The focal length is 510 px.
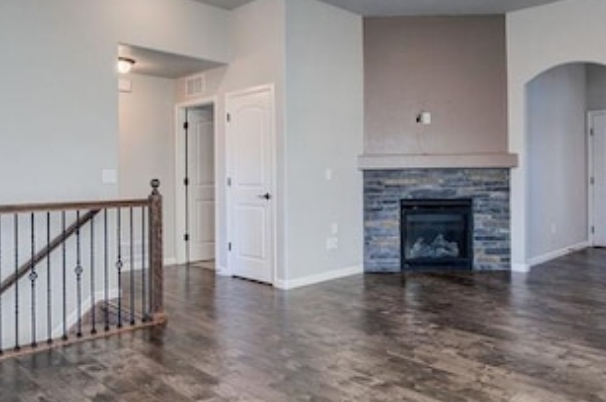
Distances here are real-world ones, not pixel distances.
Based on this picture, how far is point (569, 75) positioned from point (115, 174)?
6.47 meters

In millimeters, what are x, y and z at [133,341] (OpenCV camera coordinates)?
(-1234, 1011, 3742)

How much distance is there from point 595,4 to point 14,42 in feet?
18.7

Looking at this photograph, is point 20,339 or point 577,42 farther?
point 577,42

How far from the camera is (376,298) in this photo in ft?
16.4

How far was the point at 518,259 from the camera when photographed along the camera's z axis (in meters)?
6.20

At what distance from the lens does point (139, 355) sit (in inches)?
136

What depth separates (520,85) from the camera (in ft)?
19.8

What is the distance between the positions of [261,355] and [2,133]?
277 cm

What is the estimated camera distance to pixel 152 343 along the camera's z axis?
3.70m

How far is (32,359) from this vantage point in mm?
3401

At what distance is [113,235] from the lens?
488 centimetres

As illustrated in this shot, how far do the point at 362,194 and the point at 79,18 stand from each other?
11.9 ft

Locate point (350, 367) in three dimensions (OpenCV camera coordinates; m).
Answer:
(0.29, 1.02, 3.24)

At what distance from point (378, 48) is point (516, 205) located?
99.3 inches

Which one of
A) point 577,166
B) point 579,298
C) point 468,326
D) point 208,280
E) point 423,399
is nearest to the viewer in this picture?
point 423,399

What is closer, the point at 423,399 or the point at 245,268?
the point at 423,399

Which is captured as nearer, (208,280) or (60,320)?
(60,320)

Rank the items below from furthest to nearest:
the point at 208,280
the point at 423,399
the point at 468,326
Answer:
1. the point at 208,280
2. the point at 468,326
3. the point at 423,399

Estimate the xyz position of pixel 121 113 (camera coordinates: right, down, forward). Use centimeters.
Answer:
(-230, -113, 636)

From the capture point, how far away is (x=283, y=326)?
161 inches

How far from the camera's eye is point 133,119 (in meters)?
6.46

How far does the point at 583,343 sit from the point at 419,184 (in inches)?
116
